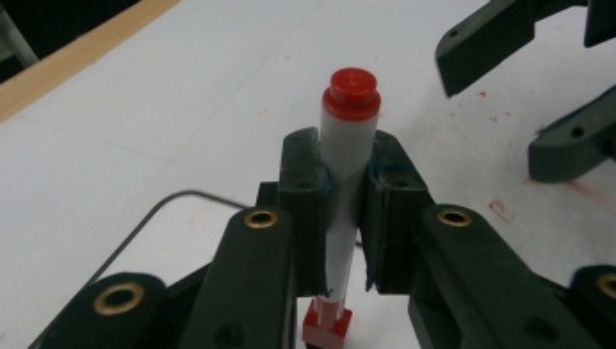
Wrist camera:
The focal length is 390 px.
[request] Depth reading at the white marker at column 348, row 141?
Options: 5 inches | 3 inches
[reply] 3 inches
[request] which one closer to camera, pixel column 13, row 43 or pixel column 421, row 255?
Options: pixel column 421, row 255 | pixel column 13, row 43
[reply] pixel column 421, row 255
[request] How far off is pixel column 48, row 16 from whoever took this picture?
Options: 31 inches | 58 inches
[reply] 58 inches
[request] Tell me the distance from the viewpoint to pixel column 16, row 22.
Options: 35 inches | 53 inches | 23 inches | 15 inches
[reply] 53 inches
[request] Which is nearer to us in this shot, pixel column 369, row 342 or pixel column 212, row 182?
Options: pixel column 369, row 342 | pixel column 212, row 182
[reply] pixel column 369, row 342
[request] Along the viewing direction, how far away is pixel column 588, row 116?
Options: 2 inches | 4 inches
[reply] 4 inches
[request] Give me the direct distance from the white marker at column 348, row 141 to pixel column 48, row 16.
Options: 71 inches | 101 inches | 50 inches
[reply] 71 inches
